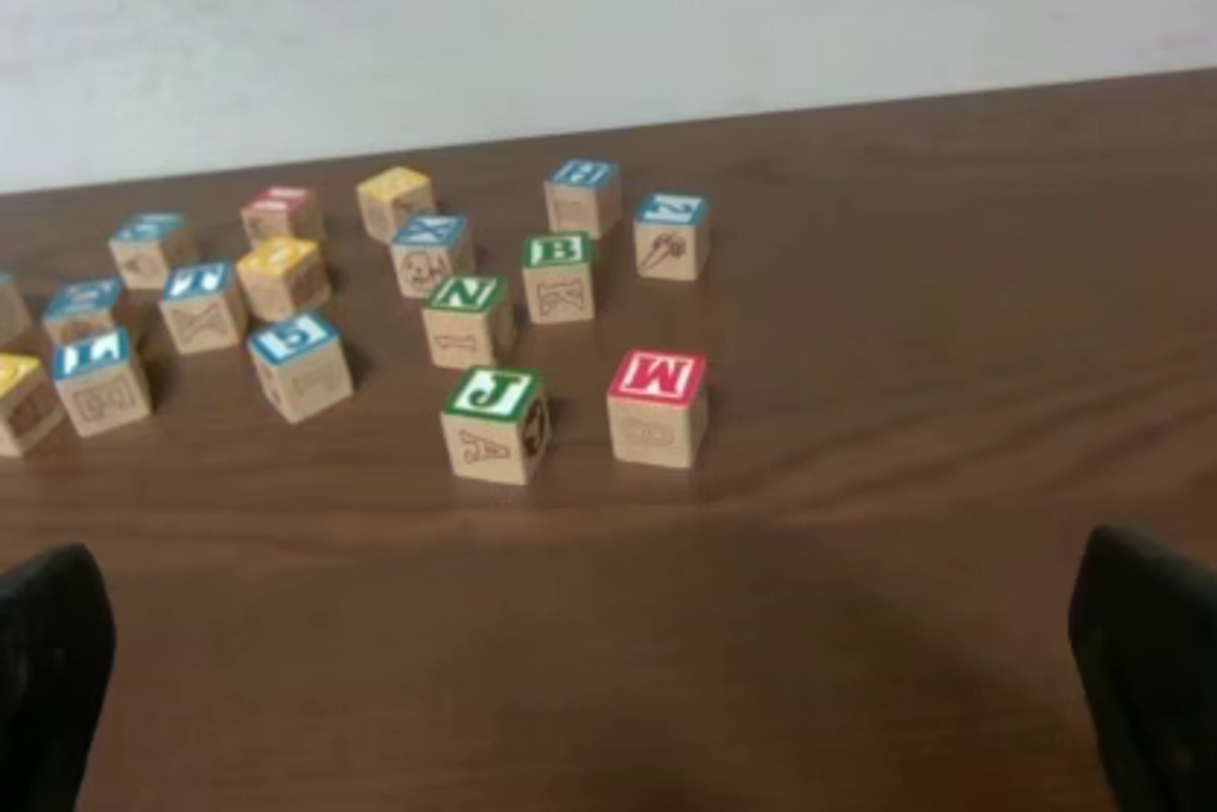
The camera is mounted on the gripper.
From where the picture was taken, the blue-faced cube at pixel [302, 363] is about 38 cm away.
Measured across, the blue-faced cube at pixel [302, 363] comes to 3 cm.
